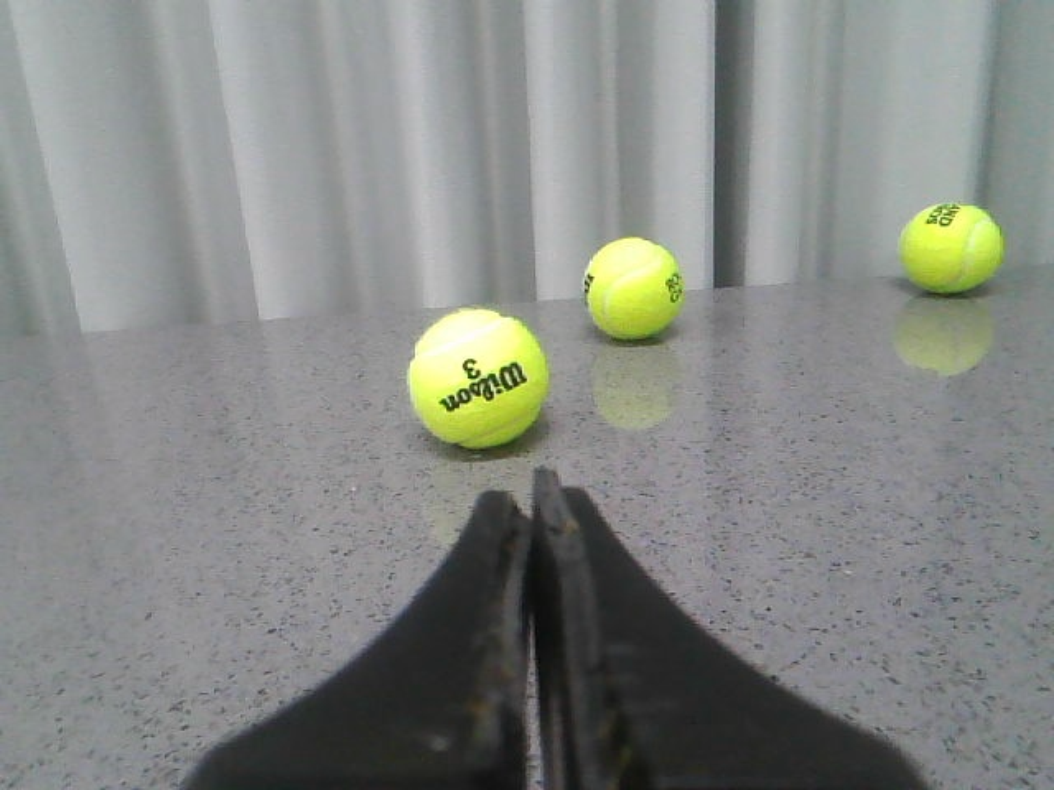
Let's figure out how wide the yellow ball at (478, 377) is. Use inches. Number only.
2.6
